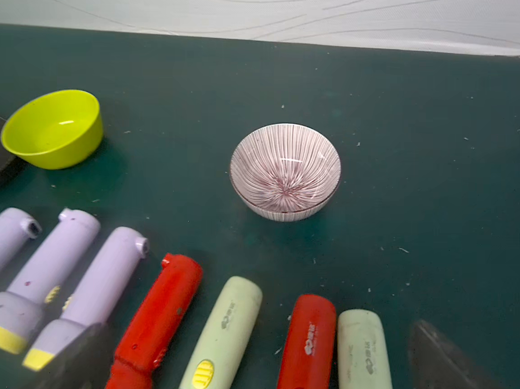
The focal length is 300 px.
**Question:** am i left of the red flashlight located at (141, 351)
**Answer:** No

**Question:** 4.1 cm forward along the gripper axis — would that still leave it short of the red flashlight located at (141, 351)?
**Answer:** Yes

